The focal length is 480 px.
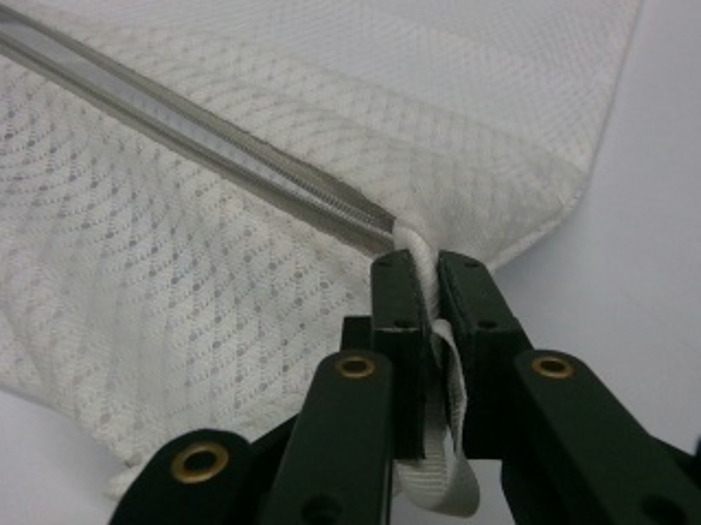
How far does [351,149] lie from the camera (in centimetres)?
18.3

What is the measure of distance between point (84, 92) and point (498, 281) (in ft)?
0.608

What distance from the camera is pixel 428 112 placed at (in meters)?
0.220

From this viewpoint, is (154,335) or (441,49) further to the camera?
(441,49)

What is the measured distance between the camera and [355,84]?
229 millimetres

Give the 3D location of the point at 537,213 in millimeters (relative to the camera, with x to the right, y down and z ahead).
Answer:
(75, -20, 185)

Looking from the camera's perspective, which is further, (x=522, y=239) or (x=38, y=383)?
(x=522, y=239)

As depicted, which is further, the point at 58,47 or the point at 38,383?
the point at 58,47

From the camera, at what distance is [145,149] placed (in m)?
0.189

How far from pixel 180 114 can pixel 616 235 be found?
0.189m

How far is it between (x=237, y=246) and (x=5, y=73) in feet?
0.450

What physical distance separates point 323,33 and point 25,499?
9.34 inches

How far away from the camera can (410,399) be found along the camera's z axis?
0.252ft

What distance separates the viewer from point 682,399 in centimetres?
15.1

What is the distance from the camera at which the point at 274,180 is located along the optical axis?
18.5 cm

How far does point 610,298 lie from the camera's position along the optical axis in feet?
0.565

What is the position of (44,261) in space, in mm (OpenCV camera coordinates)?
(-101, 0, 165)
